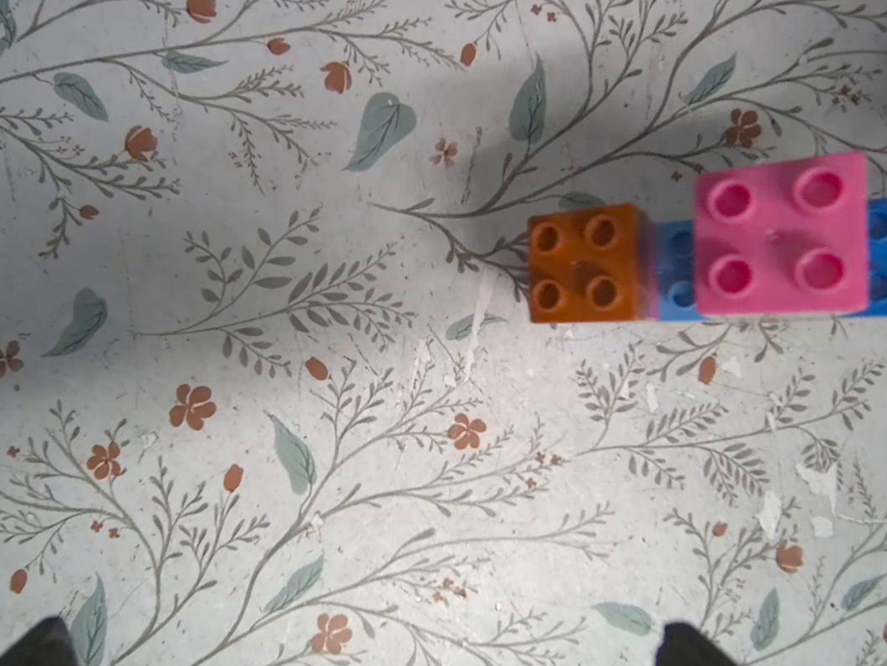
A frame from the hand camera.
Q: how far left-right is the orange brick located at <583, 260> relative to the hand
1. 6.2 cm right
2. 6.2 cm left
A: 1
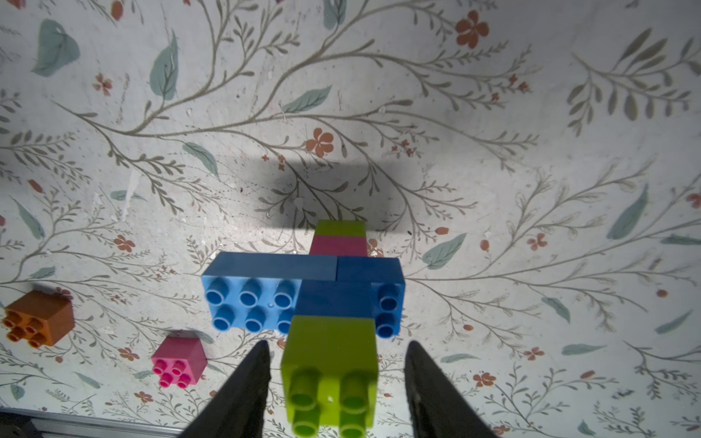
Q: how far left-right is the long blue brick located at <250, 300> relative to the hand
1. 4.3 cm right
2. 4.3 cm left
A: 2
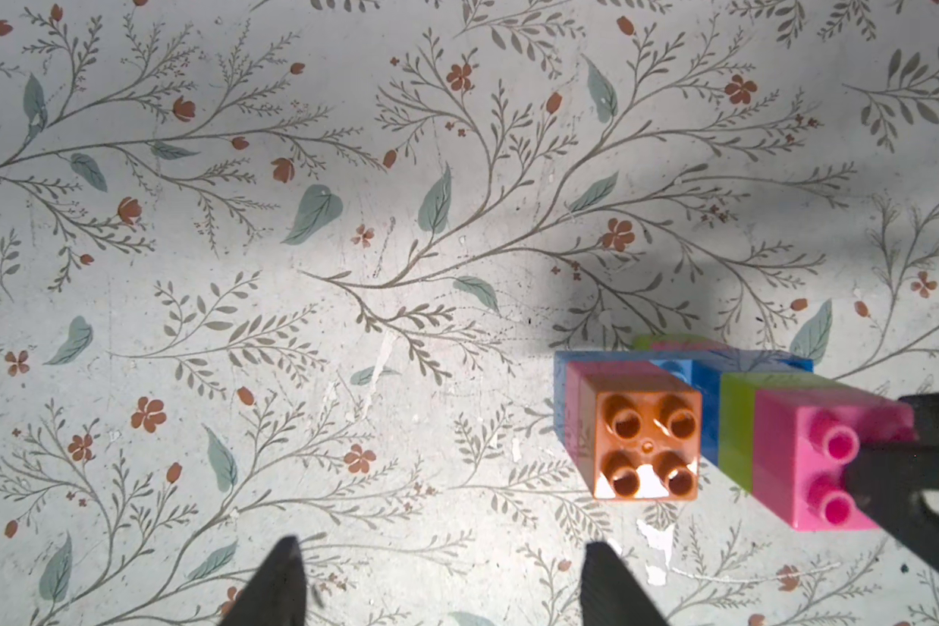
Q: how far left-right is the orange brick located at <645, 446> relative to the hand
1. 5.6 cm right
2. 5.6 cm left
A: 1
